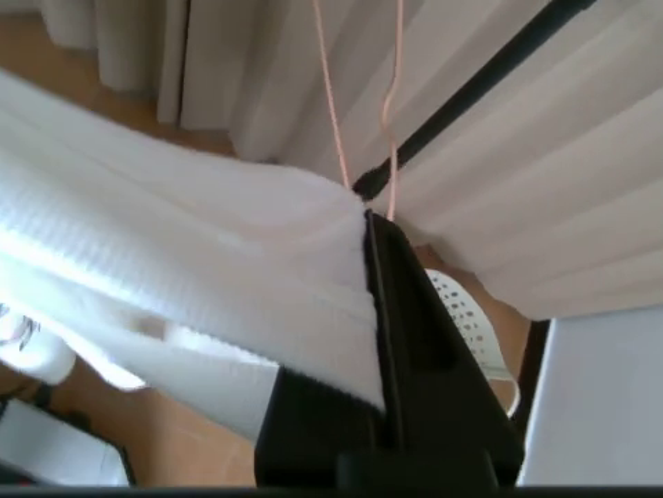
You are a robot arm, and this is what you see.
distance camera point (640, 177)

35.3 inches

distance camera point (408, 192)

49.5 inches

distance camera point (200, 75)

43.8 inches

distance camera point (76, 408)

42.9 inches

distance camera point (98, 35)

43.0 inches

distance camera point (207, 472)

45.5 inches

